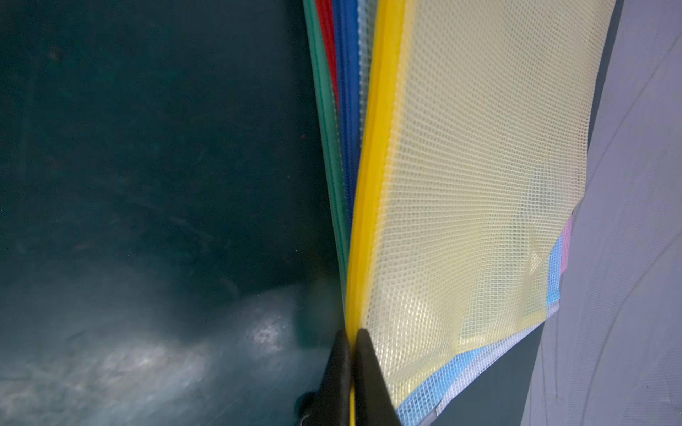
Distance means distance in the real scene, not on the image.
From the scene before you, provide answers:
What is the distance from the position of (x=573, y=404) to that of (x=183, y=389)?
0.443m

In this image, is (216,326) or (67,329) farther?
(216,326)

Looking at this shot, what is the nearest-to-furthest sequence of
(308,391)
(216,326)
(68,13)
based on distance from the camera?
(68,13) → (216,326) → (308,391)

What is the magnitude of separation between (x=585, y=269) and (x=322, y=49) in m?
0.391

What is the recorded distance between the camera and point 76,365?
0.247 ft

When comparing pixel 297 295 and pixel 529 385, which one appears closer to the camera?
pixel 297 295

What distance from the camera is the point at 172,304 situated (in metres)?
0.086

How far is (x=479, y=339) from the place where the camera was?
0.179 meters

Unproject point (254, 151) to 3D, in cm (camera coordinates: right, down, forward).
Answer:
(-3.3, -2.1, 9.1)

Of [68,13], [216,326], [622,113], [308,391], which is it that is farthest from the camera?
[622,113]

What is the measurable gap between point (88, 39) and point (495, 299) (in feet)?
0.788

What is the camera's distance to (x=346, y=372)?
0.071 metres

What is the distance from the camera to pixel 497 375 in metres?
0.236

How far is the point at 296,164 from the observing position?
0.330 ft

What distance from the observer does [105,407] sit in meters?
0.081

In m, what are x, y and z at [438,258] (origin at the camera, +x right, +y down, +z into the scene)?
(0.051, 0.023, 0.124)

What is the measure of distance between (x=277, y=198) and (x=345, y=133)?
0.038 meters

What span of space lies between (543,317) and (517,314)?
0.086 metres

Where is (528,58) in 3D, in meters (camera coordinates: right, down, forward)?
(0.108, -0.082, 0.137)

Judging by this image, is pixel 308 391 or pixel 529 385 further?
pixel 529 385

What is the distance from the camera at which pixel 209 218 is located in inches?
3.44

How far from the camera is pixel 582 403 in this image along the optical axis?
0.295 m
